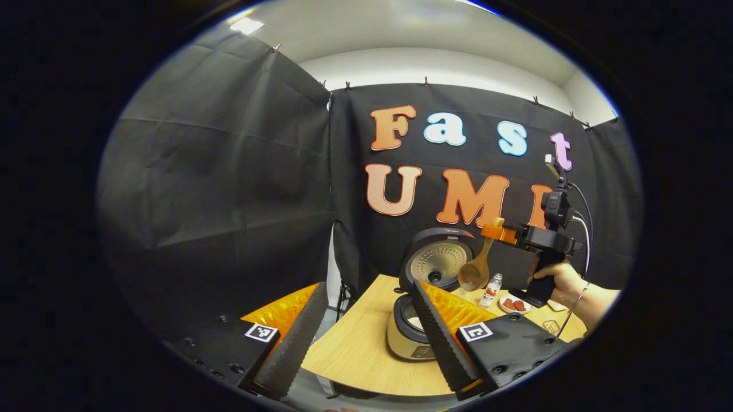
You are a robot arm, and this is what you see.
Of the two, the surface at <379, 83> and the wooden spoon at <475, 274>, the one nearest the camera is the wooden spoon at <475, 274>.
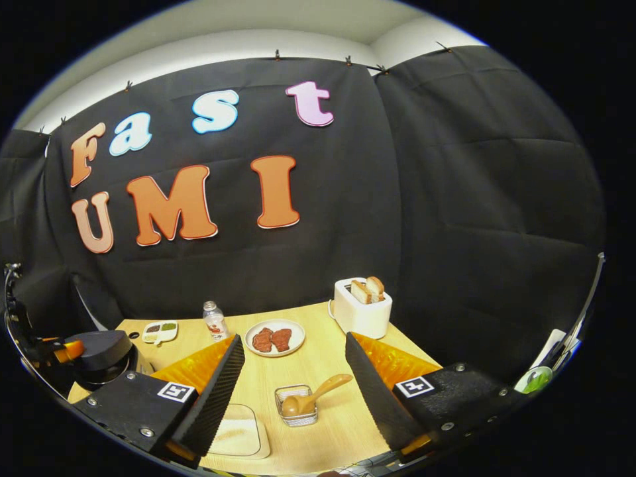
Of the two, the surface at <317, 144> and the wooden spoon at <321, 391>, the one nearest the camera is the wooden spoon at <321, 391>.
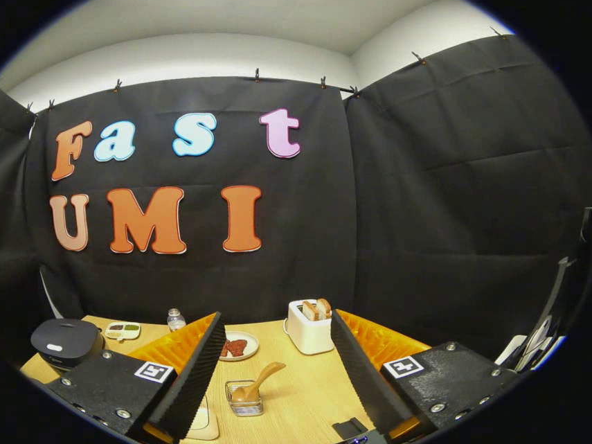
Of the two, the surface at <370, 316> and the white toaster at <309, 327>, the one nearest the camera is the white toaster at <309, 327>.
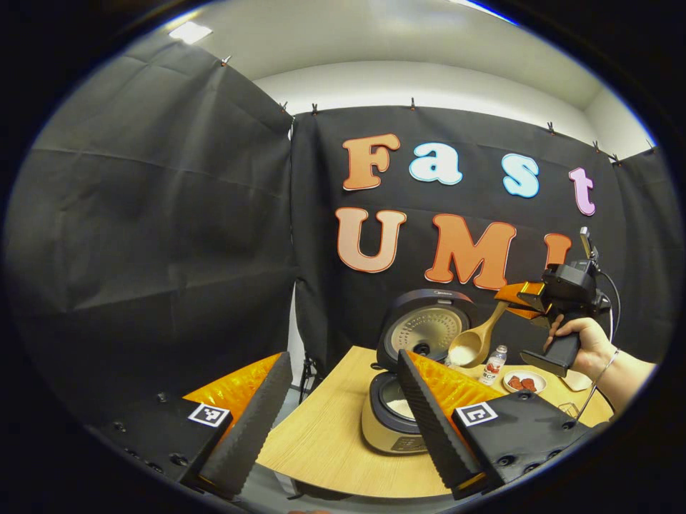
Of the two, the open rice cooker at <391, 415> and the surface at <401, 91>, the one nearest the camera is the open rice cooker at <391, 415>.
